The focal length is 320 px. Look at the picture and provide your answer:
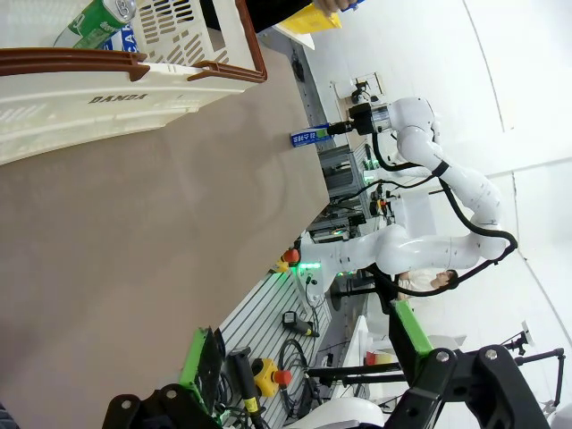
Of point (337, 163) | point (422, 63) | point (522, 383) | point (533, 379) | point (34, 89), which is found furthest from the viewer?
point (422, 63)

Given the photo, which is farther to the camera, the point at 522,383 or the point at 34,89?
the point at 34,89

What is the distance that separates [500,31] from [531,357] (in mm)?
4123

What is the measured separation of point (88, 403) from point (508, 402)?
0.407 metres

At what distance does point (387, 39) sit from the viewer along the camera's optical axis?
3.730m

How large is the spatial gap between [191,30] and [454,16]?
14.235 ft

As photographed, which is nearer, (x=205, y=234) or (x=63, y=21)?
(x=63, y=21)

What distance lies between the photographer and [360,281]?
403.2 centimetres

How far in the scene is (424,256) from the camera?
37.55 inches

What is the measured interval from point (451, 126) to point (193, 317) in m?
4.245

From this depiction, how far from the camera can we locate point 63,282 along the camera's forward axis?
30.4cm

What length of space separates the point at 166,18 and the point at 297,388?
41.92 inches

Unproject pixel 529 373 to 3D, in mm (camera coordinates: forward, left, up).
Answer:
(2060, -2160, -1367)

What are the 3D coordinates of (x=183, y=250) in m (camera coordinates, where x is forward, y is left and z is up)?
(0.504, 0.167, -0.050)

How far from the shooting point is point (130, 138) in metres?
0.433

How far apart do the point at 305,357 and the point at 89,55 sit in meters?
1.114

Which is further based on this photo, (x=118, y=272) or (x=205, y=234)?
(x=205, y=234)

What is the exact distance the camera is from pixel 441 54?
349.5 centimetres

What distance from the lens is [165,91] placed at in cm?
29.7

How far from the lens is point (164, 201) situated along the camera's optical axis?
482 millimetres

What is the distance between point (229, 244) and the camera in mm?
618

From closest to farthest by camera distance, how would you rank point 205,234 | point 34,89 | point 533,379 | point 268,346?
point 34,89 → point 205,234 → point 268,346 → point 533,379

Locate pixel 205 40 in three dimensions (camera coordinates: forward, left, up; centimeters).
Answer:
(41.3, 12.0, 26.2)
